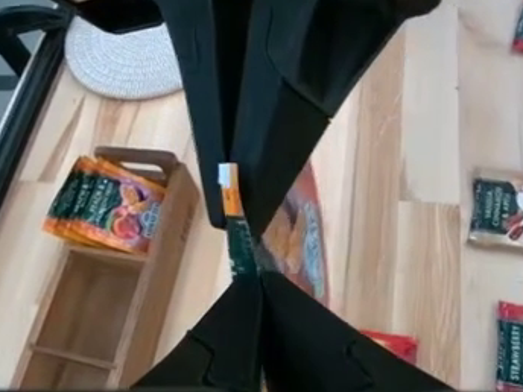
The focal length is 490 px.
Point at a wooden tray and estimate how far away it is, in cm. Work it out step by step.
Pixel: (84, 315)
Opposite edges: (62, 259), (170, 298)
Span in the image = sqrt((170 - 62)^2 + (298 - 259)^2) = 115 px
Actual span ≈ 8.6 cm
Depth = focal length * actual span / span in the image = 490 * 8.6 / 115 = 36.6 cm
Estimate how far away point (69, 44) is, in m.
0.543
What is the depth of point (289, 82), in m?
0.108
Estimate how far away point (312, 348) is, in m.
0.070
